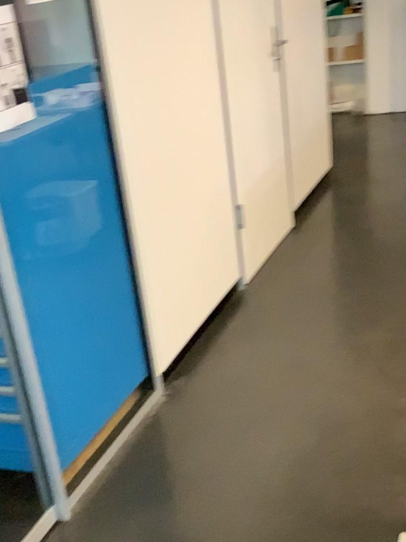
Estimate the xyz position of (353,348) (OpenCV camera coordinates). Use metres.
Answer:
(0.62, 0.32, 3.36)

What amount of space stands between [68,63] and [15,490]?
1417 mm

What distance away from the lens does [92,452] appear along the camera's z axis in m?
2.74

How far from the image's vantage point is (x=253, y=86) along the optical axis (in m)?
4.15

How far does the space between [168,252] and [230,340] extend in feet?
1.87

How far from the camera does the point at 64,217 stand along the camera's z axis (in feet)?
8.35

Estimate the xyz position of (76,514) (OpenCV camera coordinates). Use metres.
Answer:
(-0.39, 0.75, 2.49)

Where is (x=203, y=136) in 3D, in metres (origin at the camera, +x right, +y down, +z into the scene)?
(0.00, -0.57, 3.57)

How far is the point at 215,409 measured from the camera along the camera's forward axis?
302cm

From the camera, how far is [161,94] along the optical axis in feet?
10.4

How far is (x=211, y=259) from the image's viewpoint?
3.70 metres

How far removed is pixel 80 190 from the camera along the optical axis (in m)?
2.63

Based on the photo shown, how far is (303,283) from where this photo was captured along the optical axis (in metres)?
4.11

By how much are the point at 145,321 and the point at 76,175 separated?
0.70 m

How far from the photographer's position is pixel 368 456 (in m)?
2.64
